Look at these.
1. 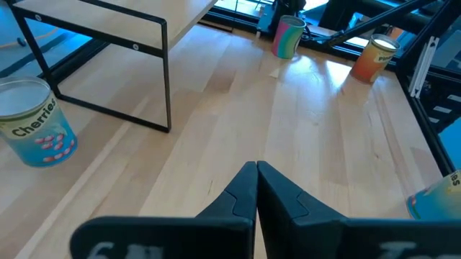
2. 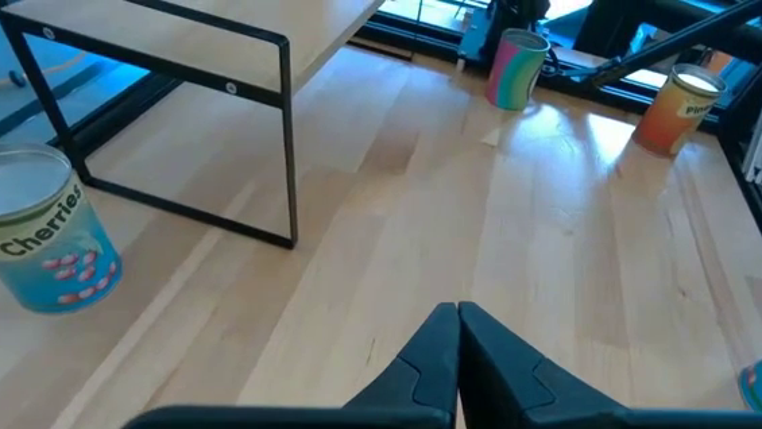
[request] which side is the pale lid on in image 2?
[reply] Left
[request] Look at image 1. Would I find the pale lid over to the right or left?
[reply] Left
